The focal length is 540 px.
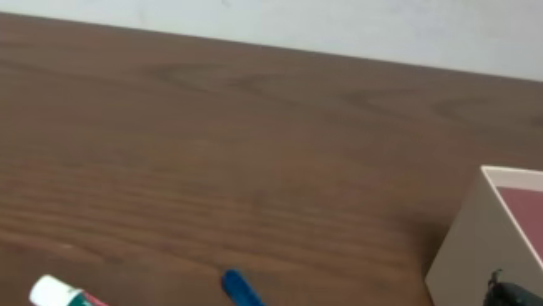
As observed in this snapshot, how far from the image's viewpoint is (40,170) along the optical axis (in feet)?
1.209

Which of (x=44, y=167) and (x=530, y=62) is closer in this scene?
(x=44, y=167)

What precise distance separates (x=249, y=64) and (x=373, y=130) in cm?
15.1

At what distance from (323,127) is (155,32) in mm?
231

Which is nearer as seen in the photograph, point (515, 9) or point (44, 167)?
point (44, 167)

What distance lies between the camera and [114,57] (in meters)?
0.525

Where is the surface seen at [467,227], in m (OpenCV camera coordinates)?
(0.106, 0.040, 0.311)

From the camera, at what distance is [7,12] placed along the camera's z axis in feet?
1.862

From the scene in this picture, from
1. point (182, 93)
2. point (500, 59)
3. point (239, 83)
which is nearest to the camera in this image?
point (182, 93)

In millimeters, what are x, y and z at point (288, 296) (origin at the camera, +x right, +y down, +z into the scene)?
(9, 84, 323)

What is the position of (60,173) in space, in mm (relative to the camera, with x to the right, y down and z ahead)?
(-149, 15, 370)

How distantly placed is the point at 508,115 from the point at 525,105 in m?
0.045

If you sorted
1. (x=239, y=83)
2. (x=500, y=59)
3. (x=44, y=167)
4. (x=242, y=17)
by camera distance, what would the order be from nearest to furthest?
(x=44, y=167), (x=239, y=83), (x=242, y=17), (x=500, y=59)

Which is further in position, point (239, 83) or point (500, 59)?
point (500, 59)

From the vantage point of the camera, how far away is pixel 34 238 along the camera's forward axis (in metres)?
0.317

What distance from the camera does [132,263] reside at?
31.9 centimetres

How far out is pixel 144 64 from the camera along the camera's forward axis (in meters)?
0.526

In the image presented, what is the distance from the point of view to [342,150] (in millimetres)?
464

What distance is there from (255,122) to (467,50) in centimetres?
30.2

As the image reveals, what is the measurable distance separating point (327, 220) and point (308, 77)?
0.219 meters

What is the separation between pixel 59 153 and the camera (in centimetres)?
38.8

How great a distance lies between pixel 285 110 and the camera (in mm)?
502

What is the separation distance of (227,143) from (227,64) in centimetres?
14.6
